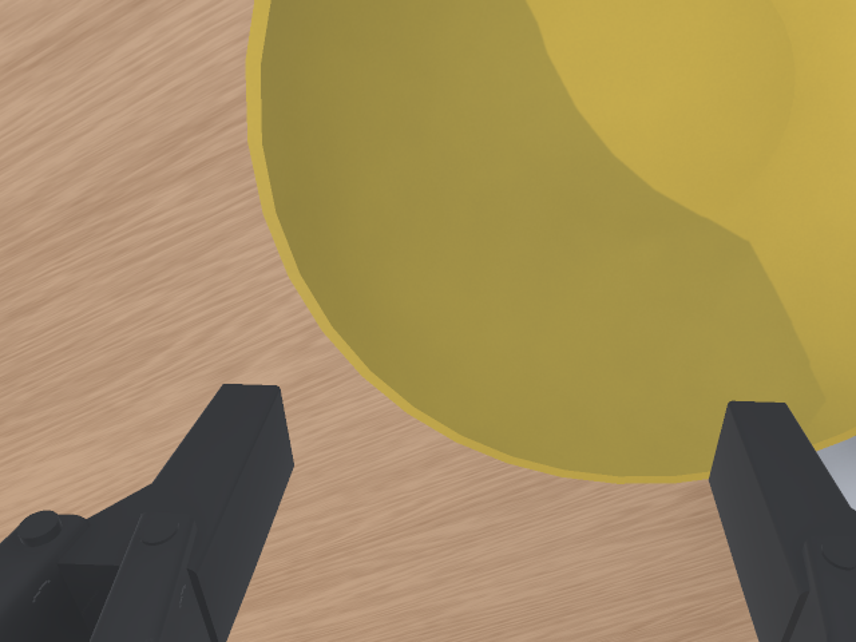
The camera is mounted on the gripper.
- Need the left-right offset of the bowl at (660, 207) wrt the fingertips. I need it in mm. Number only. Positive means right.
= 44
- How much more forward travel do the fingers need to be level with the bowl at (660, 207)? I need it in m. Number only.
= 0.103
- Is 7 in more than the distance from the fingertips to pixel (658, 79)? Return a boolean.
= True
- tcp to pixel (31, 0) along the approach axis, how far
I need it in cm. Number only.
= 10.3
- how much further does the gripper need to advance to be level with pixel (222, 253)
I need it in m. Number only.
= 0.105
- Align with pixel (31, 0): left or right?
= left
